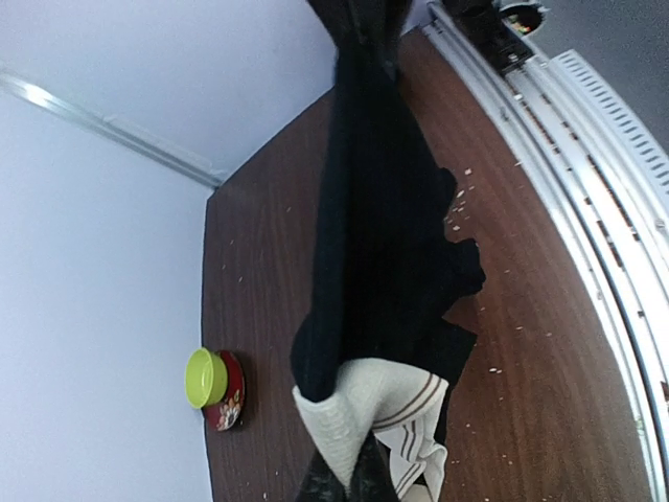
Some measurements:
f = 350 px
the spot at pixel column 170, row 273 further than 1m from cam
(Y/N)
N
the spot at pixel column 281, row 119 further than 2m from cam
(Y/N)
N
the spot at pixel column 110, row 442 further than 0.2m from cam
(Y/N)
Y
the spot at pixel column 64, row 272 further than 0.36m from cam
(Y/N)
Y
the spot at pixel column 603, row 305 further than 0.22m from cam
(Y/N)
Y
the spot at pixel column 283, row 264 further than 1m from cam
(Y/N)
N
